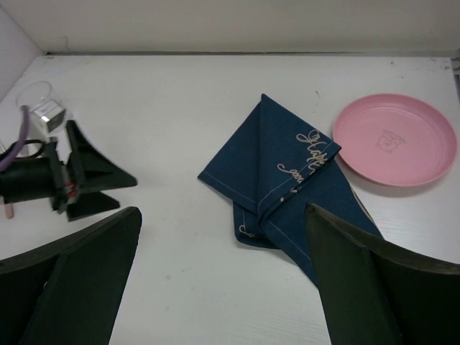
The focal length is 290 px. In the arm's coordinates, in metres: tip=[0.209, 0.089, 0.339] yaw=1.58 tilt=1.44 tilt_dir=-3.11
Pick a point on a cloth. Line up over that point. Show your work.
Cloth: at (275, 167)
Going straight down, the gripper lands at: (267, 302)
Error right in the picture ≈ 0.032 m
Error up in the picture ≈ 0.193 m
Picture right, in the arm's axes = (cos(yaw), sin(yaw)) = (cos(1.58), sin(1.58)) = (-0.009, 1.000)
Picture up, in the arm's axes = (-sin(yaw), cos(yaw)) = (-1.000, -0.009)
Move = error right · picture right + error up · picture up = 0.032 · (-0.009, 1.000) + 0.193 · (-1.000, -0.009) = (-0.193, 0.030) m
Target = tip + move = (0.209, 0.089) + (-0.193, 0.030) = (0.016, 0.119) m
Distance to move = √((-0.193)² + 0.030²) = 0.195 m
Lined up to begin with (within 0.02 m)? 0.195 ≥ 0.02, so no
